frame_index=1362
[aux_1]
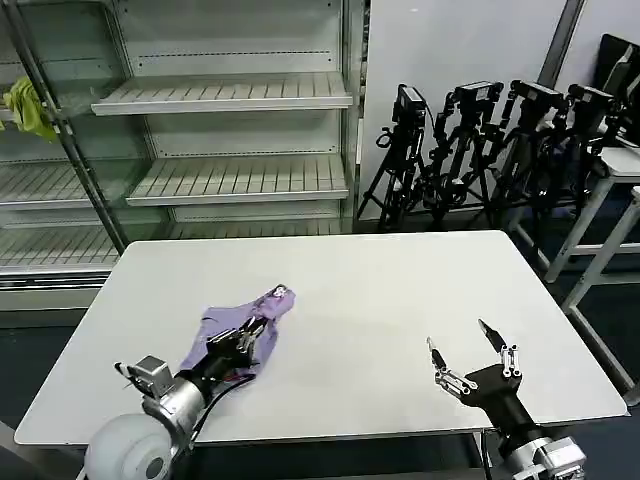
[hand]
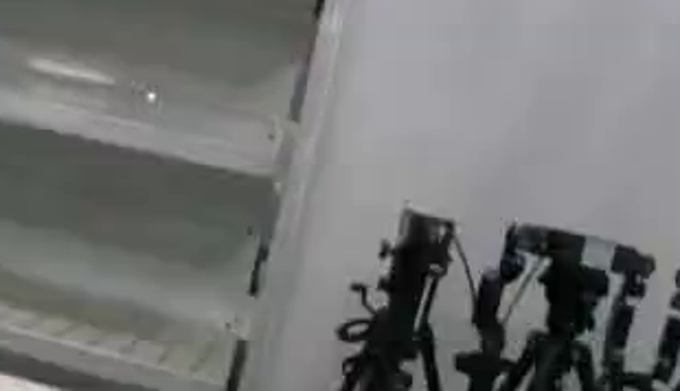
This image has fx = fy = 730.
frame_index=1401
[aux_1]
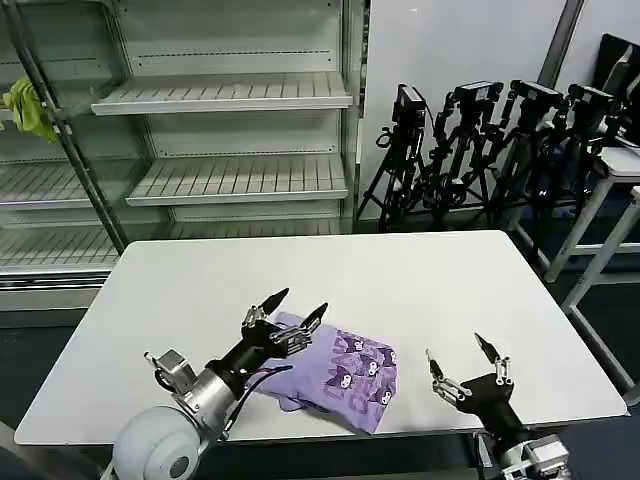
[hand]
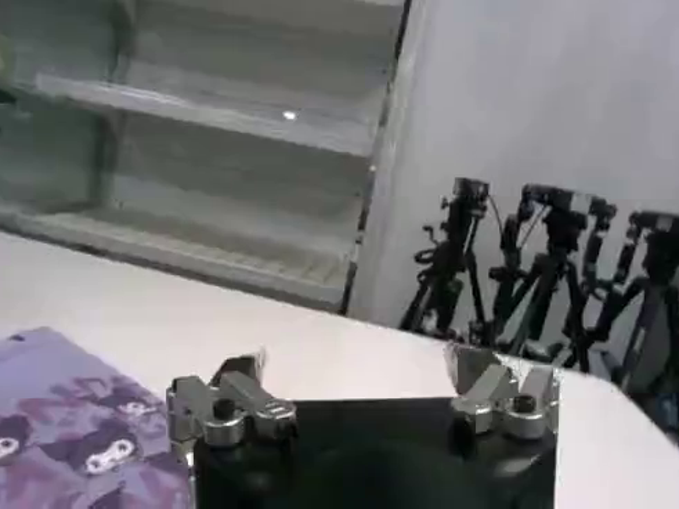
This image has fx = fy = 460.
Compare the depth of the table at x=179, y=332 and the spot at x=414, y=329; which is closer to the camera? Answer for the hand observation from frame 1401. the table at x=179, y=332
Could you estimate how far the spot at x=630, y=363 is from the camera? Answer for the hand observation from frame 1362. 1.63 m
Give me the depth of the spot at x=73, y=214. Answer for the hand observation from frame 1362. 1.47 m
